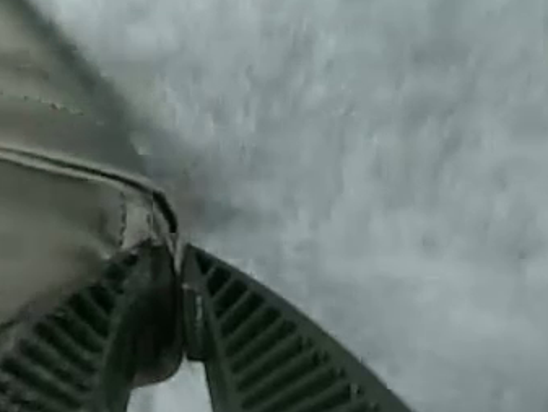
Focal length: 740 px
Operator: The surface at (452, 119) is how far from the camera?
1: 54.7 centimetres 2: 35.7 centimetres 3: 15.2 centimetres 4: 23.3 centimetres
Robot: 3: 15.2 centimetres
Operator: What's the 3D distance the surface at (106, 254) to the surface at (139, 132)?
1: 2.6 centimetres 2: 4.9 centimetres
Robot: 1: 2.6 centimetres
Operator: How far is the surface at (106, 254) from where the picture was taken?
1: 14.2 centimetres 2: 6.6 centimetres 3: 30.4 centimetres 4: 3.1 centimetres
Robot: 1: 14.2 centimetres
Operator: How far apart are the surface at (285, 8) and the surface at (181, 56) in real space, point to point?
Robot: 2.3 centimetres
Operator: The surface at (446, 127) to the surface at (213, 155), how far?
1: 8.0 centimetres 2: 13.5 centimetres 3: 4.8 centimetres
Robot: 3: 4.8 centimetres
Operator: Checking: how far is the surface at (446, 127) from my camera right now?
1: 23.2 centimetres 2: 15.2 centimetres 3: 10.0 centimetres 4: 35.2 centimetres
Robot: 2: 15.2 centimetres
